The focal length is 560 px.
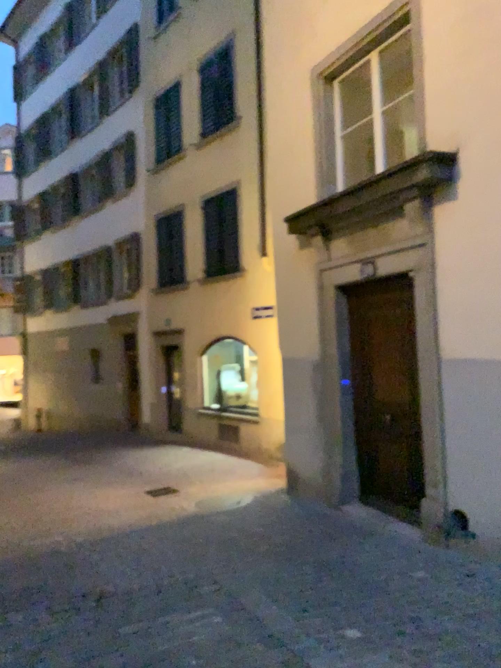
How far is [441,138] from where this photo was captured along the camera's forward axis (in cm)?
449

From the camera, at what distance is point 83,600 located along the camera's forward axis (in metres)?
3.81

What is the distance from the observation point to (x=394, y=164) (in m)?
4.92

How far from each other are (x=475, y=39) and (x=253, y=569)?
4.26 m

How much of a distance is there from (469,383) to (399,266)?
4.12 feet

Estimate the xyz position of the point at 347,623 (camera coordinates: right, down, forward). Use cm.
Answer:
(56, 170, 321)

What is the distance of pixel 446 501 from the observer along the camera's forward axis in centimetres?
450

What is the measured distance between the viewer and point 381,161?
16.3ft

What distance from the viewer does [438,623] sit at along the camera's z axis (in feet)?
10.3

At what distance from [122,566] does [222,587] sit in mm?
985

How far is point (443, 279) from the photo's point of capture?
4453mm

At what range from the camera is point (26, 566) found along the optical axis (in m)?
4.56

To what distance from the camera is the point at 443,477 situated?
454cm

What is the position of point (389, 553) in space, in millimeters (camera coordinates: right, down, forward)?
(1076, 1748, 4320)

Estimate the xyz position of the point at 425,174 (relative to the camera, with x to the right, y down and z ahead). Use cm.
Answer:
(137, -118, 436)

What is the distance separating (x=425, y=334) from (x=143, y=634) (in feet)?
10.1
